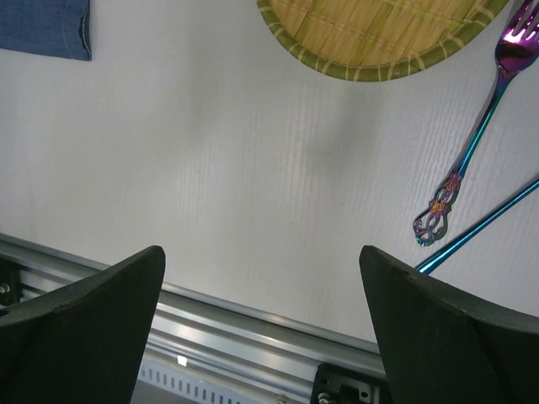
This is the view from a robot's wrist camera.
Input: If this photo were printed on thin paper and viewed from the printed side, on which side would the fork at column 517, row 48 be: left or right?
1: right 2: left
Output: 1
Input: Using clock directions with 12 straight ahead, is the fork at column 517, row 48 nearer 9 o'clock or 3 o'clock for someone in front of the camera facing it?
1: 9 o'clock 2: 3 o'clock
Output: 1
